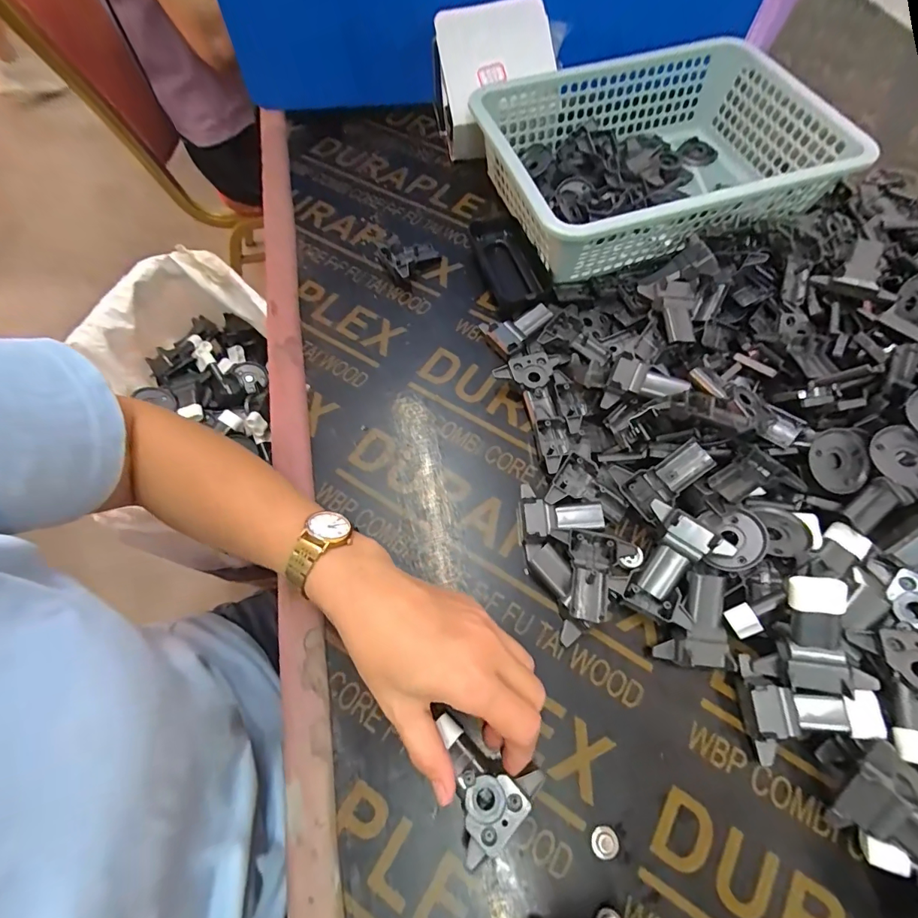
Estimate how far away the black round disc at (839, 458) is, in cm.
29.9
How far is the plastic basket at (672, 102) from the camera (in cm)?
44.2
